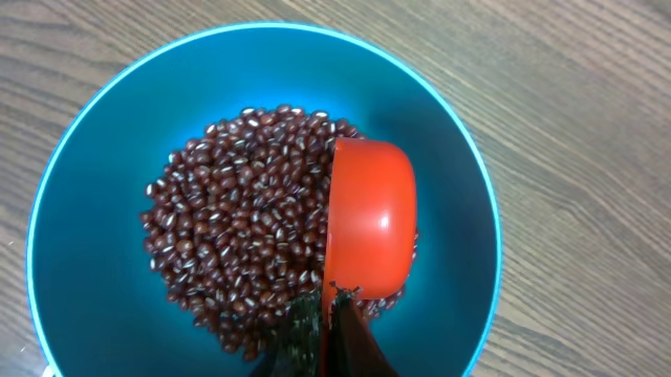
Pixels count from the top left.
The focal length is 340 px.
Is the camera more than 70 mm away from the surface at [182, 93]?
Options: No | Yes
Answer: Yes
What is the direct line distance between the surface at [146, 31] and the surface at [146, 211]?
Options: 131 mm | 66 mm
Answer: 131 mm
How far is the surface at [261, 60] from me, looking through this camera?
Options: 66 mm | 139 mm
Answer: 139 mm
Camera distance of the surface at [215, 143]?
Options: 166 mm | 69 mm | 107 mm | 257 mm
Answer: 166 mm
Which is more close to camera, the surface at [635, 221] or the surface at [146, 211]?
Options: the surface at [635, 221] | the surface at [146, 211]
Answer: the surface at [146, 211]
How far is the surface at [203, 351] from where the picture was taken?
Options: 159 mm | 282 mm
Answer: 159 mm
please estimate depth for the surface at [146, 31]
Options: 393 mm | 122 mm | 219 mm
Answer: 219 mm
